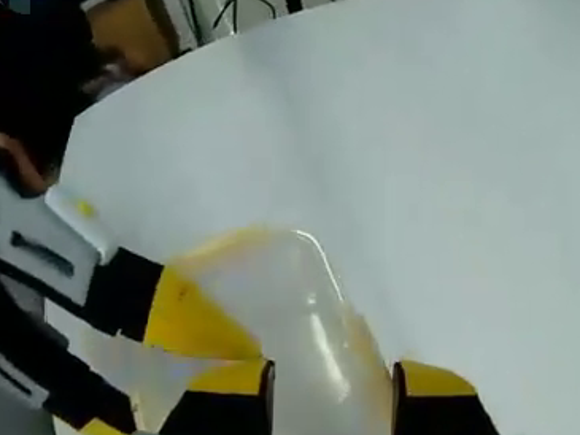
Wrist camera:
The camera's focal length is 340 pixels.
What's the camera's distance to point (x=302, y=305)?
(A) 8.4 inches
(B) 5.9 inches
(A) 8.4 inches

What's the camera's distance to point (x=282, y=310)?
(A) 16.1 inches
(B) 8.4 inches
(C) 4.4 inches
(B) 8.4 inches

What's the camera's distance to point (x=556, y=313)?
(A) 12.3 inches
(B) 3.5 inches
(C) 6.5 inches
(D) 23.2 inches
(C) 6.5 inches

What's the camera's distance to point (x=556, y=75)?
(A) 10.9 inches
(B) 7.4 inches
(A) 10.9 inches

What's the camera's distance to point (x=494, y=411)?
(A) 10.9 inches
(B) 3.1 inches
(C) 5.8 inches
(C) 5.8 inches

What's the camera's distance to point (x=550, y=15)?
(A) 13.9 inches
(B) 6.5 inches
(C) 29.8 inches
(A) 13.9 inches

